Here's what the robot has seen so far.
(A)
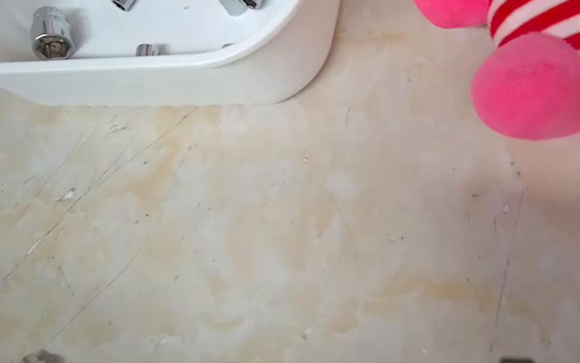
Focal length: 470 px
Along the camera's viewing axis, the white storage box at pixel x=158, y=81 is 25 centimetres out.
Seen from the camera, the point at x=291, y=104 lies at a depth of 28 centimetres.
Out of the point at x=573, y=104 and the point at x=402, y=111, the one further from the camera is the point at x=402, y=111.
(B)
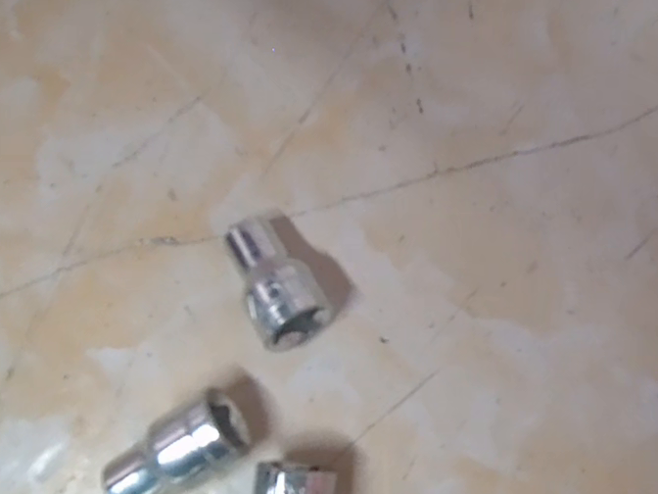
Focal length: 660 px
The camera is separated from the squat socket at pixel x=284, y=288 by 10 centimetres.
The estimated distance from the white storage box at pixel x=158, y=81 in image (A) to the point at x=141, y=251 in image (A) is 9 centimetres.
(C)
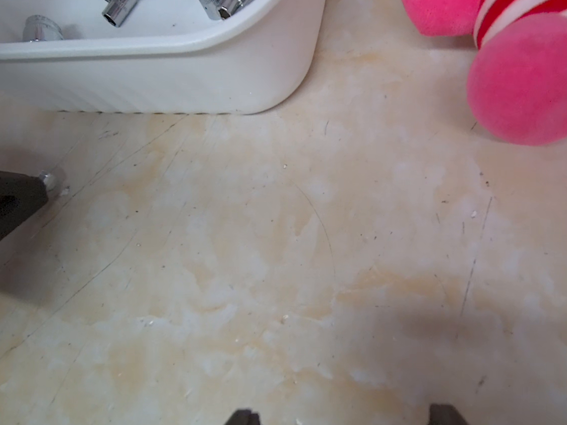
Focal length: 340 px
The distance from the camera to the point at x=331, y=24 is 23 centimetres.
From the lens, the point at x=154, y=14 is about 29 centimetres away.
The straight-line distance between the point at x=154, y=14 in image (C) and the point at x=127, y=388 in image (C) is 25 centimetres.
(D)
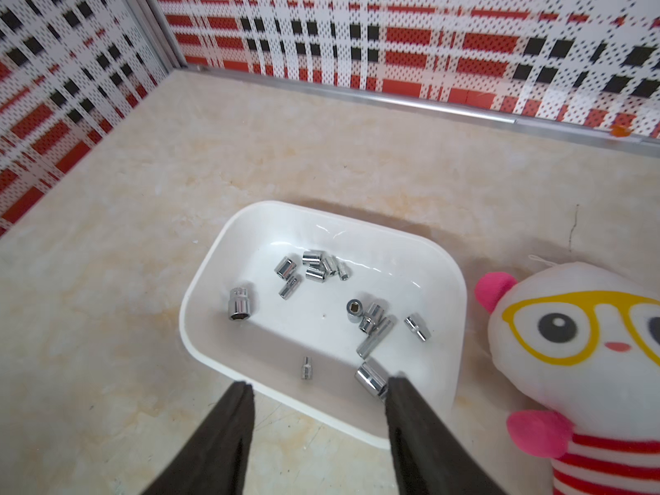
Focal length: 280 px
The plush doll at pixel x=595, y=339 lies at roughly 20 centimetres from the camera.
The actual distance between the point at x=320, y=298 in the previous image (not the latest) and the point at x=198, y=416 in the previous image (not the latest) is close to 8 centimetres.
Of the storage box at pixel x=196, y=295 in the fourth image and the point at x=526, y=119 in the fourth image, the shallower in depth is the storage box at pixel x=196, y=295 in the fourth image.
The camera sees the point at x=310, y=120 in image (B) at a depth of 11 centimetres.
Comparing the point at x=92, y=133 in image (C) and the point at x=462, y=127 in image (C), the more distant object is the point at x=92, y=133 in image (C).
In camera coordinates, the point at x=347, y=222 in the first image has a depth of 24 centimetres.
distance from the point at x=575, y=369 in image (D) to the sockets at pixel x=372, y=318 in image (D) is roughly 15 centimetres
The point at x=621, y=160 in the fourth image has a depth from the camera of 37 centimetres.
